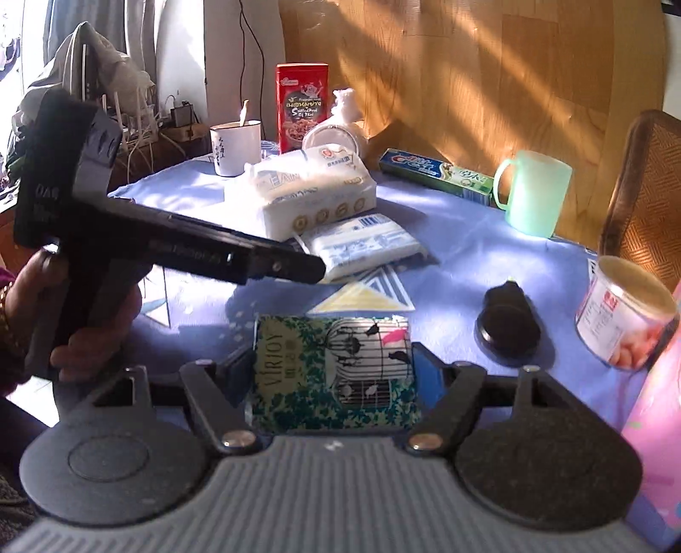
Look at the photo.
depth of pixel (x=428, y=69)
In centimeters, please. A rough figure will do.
44 cm
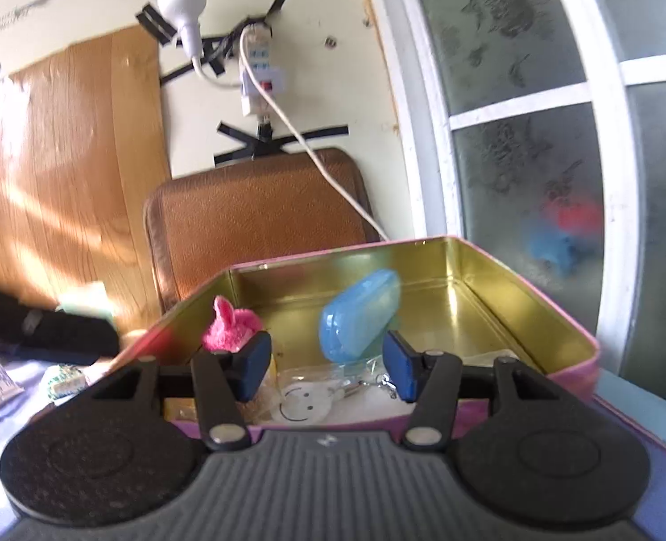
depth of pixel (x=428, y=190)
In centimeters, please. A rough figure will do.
57 cm
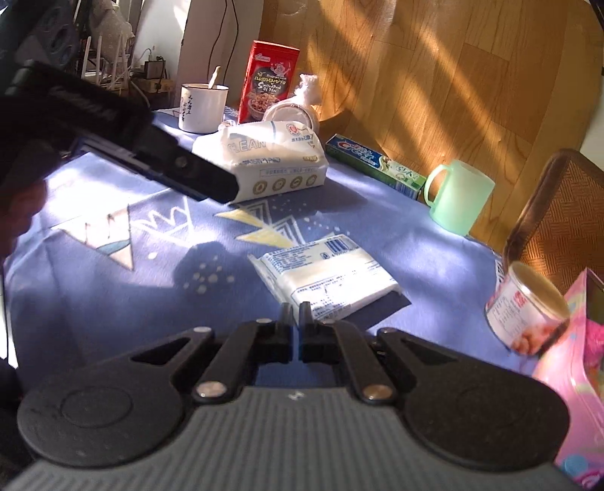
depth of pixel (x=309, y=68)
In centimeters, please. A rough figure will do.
55 cm
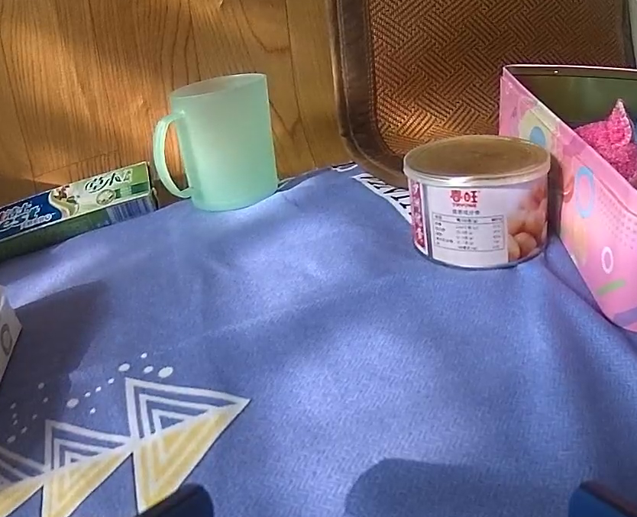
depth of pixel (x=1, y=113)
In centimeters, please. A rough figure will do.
47 cm
